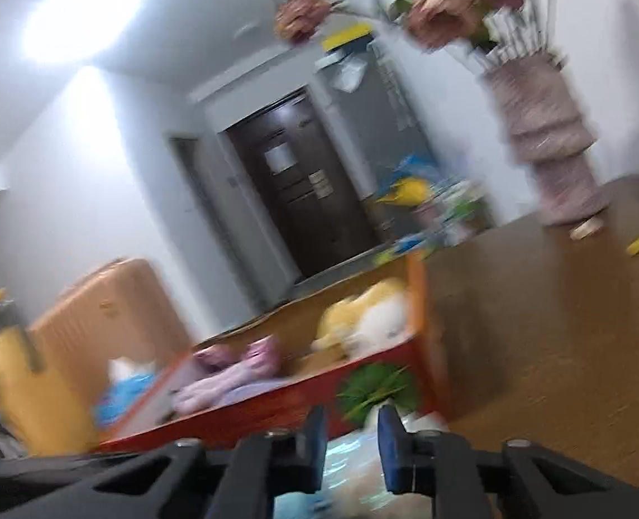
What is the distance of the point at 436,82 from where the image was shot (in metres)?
1.82

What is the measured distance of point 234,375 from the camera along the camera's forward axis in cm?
39.3

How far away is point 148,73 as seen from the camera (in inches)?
132.96

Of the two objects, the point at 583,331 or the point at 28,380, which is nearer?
the point at 583,331

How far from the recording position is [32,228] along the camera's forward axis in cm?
292.2

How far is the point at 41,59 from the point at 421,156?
9.039 feet

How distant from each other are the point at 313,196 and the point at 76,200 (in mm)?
2662

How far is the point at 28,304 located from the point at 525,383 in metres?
3.98

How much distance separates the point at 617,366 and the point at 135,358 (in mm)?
651

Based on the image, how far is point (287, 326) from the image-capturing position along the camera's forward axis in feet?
1.61

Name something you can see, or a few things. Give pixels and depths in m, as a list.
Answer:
- orange suitcase (110, 322): 0.616 m
- plastic bag (350, 464): 0.184 m

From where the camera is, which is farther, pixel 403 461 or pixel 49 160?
pixel 49 160

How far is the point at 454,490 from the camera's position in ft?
0.21

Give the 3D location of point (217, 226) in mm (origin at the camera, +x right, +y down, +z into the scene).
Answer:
(-941, -313, 3752)

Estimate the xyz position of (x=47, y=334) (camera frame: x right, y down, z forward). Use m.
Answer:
(-0.500, 0.117, 0.633)

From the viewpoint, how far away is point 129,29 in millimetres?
2491

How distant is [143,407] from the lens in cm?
40.4

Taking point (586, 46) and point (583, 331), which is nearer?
point (583, 331)
